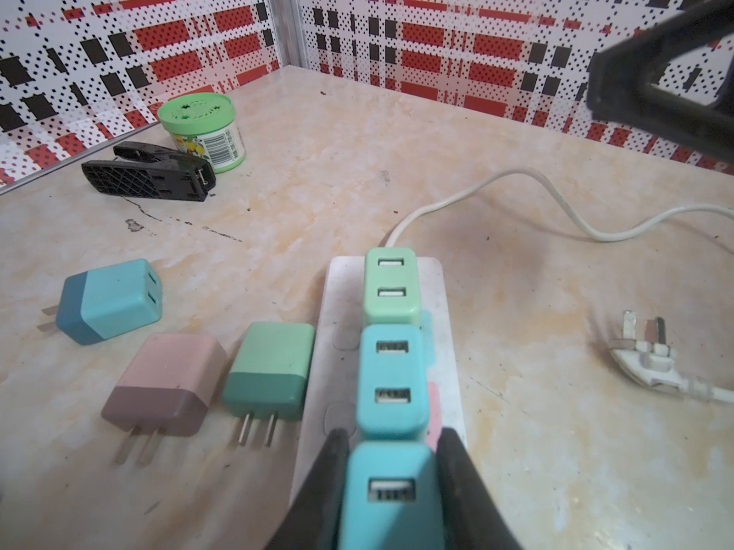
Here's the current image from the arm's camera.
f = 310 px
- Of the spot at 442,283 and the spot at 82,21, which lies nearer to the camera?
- the spot at 442,283
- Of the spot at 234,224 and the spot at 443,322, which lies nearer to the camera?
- the spot at 443,322
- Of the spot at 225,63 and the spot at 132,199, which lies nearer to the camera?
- the spot at 132,199
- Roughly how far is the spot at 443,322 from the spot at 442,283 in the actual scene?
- 1.1 inches
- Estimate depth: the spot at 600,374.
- 7.3 inches
